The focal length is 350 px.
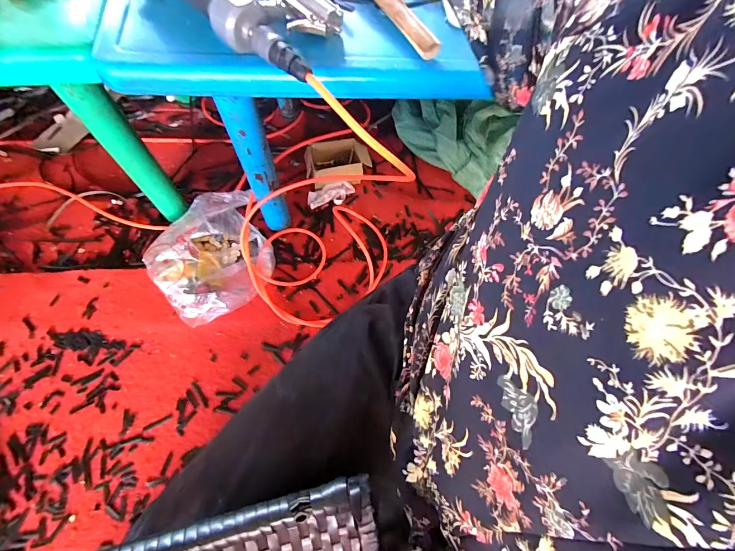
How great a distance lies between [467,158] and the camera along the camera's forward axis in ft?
3.023

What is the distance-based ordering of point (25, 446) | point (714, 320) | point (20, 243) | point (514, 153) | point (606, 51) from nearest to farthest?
point (714, 320), point (606, 51), point (514, 153), point (25, 446), point (20, 243)

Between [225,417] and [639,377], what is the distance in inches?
29.23

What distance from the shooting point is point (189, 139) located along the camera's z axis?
3.258ft

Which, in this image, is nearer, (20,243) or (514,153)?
(514,153)

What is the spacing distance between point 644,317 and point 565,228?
0.150ft

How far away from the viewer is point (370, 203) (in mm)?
941

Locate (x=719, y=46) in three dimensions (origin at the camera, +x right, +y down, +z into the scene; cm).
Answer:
(10.9, -7.1, 10.7)

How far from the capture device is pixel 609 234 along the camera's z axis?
13.0 centimetres

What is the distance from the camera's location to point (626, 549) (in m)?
0.133

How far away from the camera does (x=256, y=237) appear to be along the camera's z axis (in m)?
0.839

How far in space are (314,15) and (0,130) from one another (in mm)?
1137

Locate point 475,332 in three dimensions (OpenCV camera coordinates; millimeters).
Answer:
(56, 30, 180)

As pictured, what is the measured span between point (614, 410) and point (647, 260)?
56 mm

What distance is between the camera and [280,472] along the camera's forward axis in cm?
30.6

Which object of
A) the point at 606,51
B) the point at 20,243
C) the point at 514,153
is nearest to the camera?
the point at 606,51

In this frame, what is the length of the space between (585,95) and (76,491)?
3.077ft

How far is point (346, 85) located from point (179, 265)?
54.4 cm

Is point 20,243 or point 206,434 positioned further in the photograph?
point 20,243

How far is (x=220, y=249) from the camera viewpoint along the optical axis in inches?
32.87

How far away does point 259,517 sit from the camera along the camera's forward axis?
0.871 feet

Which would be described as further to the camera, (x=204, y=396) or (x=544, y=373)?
(x=204, y=396)

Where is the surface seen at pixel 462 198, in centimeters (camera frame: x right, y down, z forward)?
(26.6, -21.5, 96.3)
